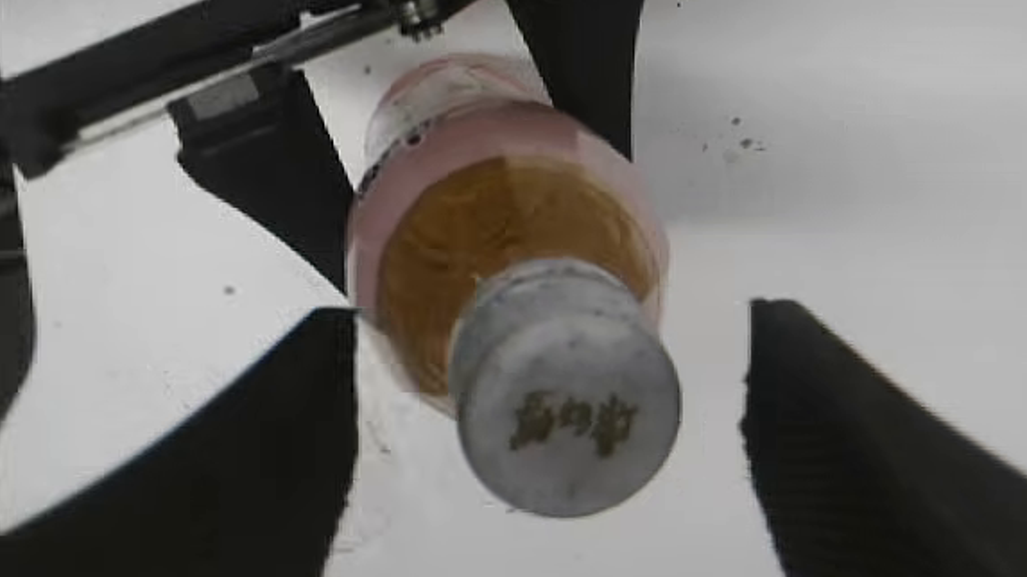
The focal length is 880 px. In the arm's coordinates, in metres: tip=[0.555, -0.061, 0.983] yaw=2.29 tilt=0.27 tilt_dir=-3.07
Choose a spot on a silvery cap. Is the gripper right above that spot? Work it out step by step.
Silvery cap: at (567, 411)
Going straight down, the gripper lands at: (559, 371)
Offset right in the picture ≈ -0.001 m
Offset up in the picture ≈ 0.000 m
Picture right, in the arm's axes = (cos(yaw), sin(yaw)) = (cos(2.29), sin(2.29)) = (-0.659, 0.752)
Picture up, in the arm's axes = (-sin(yaw), cos(yaw)) = (-0.752, -0.659)
Move = offset right × picture right + offset up × picture up = -0.001 × (-0.659, 0.752) + 0.000 × (-0.752, -0.659) = (0.001, -0.001) m
Target = tip + move = (0.555, -0.061) + (0.001, -0.001) = (0.556, -0.062) m
Length of the move = √(0.001² + (-0.001)²) = 0.001 m
Lined up (within 0.02 m)? 0.001 < 0.02, so yes
